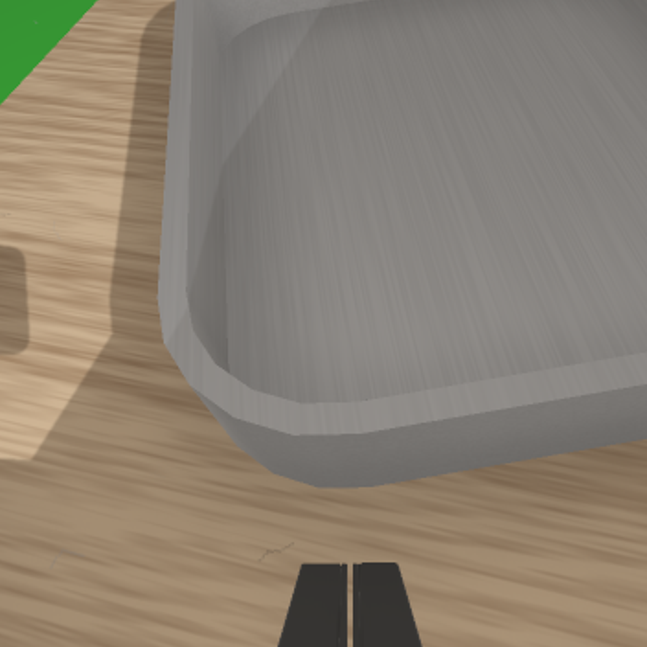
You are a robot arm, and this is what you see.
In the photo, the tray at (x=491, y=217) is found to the right of the gripper.
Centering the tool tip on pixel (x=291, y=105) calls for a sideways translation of 0.027 meters to the left.
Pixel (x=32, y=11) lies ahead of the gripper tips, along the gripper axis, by 0.244 meters.
